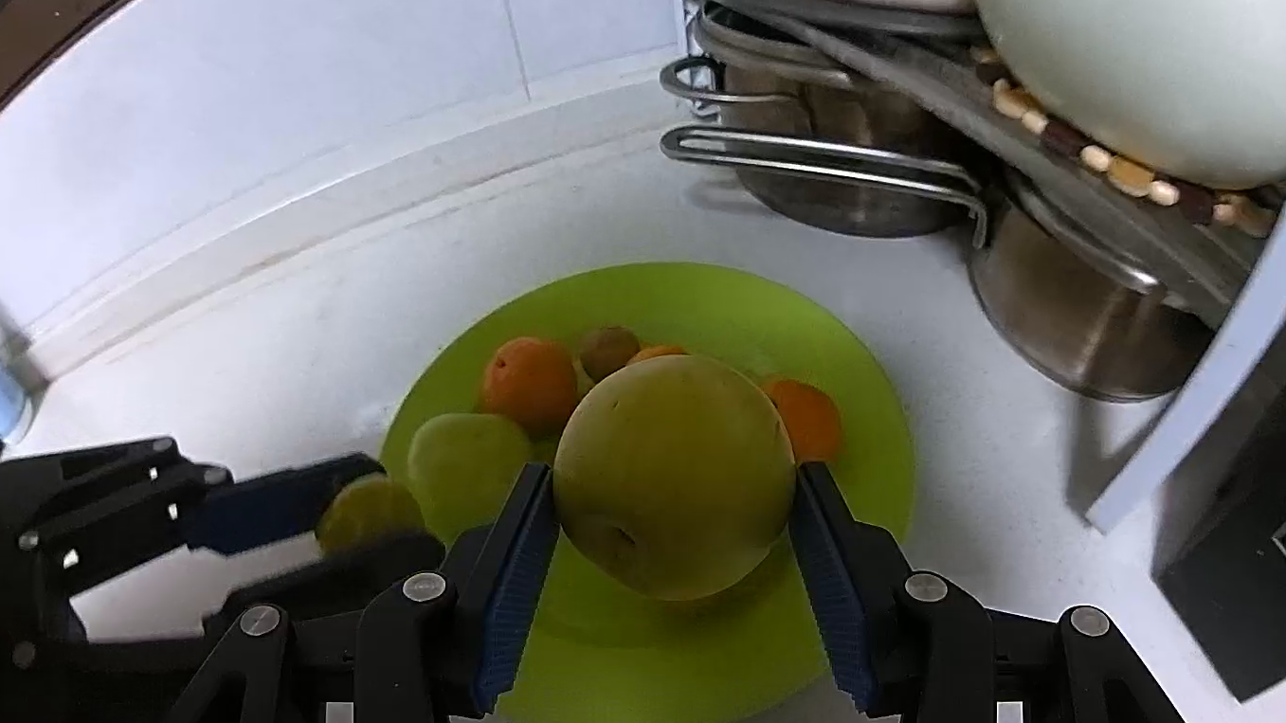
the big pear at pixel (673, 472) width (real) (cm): 4.8
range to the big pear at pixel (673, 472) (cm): 10.0
